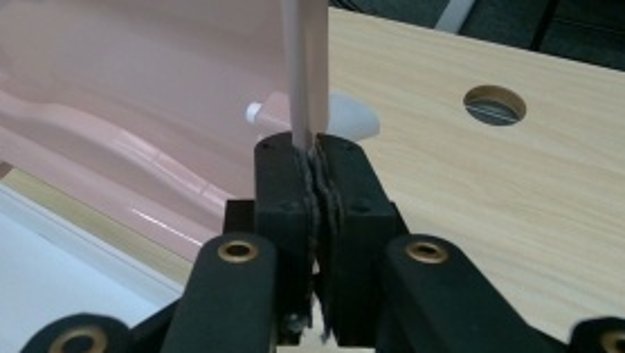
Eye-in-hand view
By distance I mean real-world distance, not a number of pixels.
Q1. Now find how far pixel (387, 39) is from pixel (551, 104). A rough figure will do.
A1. 16 cm

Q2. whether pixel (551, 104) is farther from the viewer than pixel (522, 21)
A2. no

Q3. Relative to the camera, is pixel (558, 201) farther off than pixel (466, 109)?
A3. no

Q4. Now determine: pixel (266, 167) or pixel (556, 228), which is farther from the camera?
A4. pixel (556, 228)

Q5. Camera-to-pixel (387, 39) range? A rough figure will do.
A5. 48 cm

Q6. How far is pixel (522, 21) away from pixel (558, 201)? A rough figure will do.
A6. 134 cm

